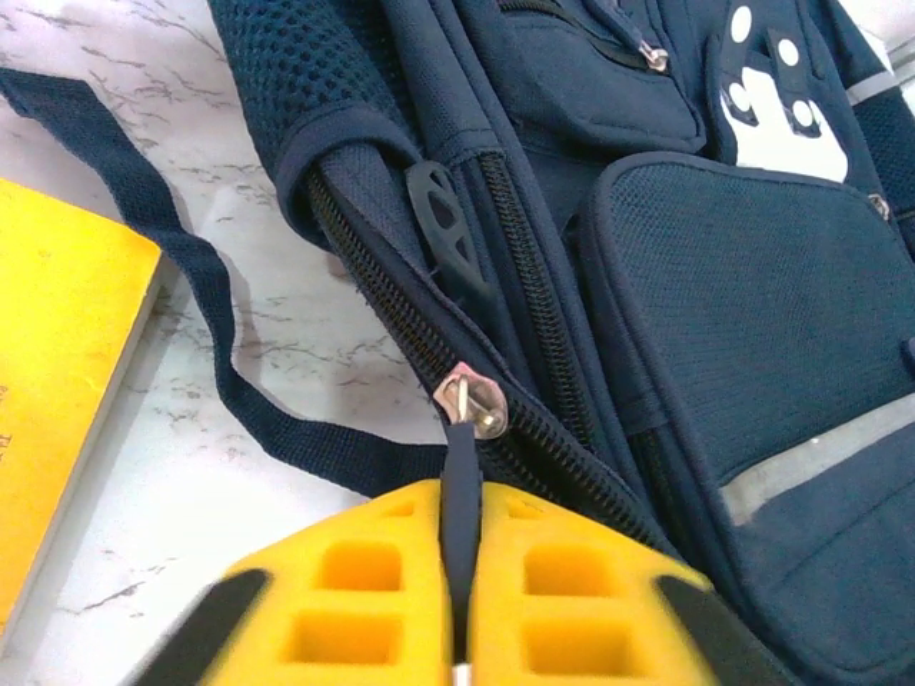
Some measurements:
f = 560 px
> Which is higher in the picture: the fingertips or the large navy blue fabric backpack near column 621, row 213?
In the picture, the large navy blue fabric backpack near column 621, row 213 appears higher than the fingertips.
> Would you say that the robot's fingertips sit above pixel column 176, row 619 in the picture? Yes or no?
Yes.
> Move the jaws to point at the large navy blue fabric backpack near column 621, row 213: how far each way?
About 4.2 cm right and 2.8 cm up.
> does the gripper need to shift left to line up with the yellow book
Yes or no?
Yes
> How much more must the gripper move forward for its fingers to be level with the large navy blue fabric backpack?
Estimated 8.1 cm.
